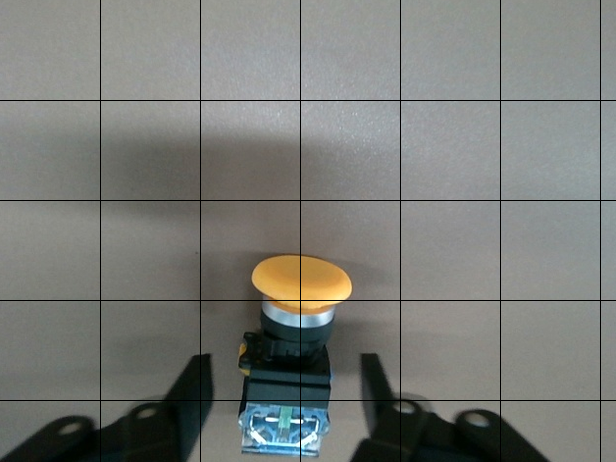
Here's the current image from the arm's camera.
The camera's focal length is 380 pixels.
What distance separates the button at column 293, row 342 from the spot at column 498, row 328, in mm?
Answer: ~102mm
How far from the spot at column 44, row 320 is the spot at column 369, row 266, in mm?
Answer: ~141mm
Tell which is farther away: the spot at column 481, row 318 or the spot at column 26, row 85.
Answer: The spot at column 481, row 318
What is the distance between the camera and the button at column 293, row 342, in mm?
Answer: ~146mm
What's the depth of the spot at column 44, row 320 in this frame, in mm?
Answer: ~161mm
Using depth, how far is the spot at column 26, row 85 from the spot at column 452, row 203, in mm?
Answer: ~174mm
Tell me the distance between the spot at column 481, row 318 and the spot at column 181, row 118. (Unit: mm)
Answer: ~159mm
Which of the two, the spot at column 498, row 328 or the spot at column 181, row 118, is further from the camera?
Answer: The spot at column 498, row 328
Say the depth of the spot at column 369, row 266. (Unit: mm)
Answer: ~168mm
